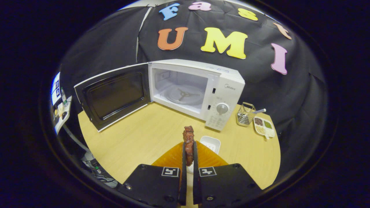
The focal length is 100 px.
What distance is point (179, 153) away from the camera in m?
0.105

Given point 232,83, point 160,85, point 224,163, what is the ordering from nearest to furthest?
point 224,163
point 232,83
point 160,85

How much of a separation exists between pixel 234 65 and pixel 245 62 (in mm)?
93

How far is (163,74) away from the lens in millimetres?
508

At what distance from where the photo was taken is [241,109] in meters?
0.442

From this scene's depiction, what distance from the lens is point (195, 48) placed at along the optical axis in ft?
2.038

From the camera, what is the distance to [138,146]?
0.904ft

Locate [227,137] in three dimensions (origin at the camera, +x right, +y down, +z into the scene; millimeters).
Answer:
(176, 153, 351)

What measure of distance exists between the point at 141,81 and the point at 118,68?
0.148 metres

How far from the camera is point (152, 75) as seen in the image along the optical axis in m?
0.435

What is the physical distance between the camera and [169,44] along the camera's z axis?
2.211ft

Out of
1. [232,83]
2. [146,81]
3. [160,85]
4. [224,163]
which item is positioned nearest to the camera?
[224,163]

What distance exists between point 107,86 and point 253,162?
67.9 centimetres

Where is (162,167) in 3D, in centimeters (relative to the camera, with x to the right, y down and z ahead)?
(-2.2, 6.5, 6.6)

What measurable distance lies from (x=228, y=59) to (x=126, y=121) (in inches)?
31.50

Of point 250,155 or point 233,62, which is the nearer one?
point 250,155

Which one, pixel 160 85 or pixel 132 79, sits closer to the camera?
pixel 132 79

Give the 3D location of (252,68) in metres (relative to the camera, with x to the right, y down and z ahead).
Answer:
(0.498, -0.325, 0.510)

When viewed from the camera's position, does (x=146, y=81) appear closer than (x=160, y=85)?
Yes

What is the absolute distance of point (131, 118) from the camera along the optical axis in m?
0.393

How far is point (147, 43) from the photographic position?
73.1cm

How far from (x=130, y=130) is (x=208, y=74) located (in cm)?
39.8

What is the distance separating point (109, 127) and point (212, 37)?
0.941 m
